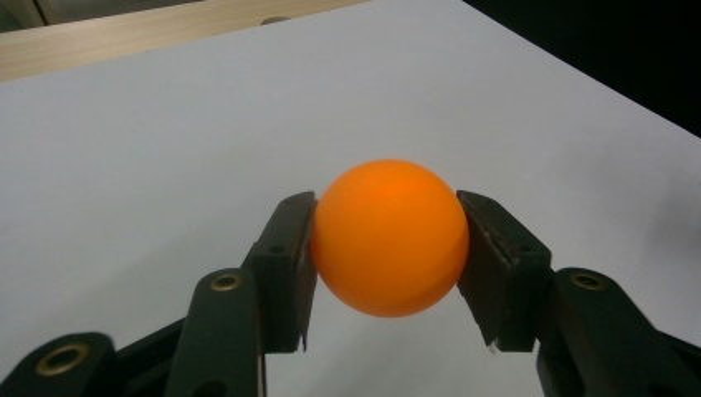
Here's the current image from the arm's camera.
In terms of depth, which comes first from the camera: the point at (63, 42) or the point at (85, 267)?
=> the point at (85, 267)
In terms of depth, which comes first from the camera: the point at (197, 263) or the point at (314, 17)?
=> the point at (197, 263)
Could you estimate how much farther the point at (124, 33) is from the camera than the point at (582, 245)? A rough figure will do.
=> 8 cm
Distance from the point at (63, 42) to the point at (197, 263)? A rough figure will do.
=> 27 cm
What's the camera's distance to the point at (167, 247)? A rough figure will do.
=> 20 cm
